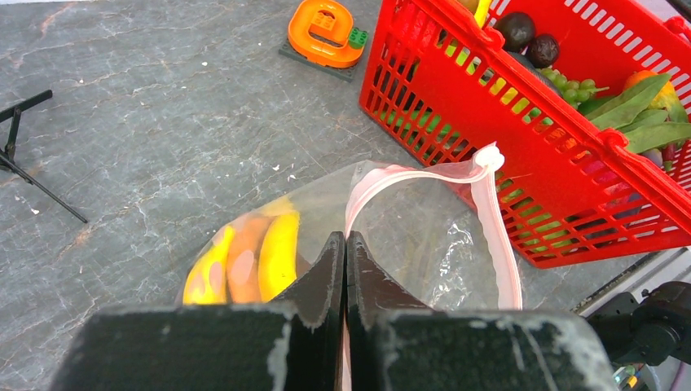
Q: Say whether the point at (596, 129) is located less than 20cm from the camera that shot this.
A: no
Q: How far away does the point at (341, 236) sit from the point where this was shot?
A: 14.1cm
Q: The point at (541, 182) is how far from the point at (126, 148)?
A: 50.3cm
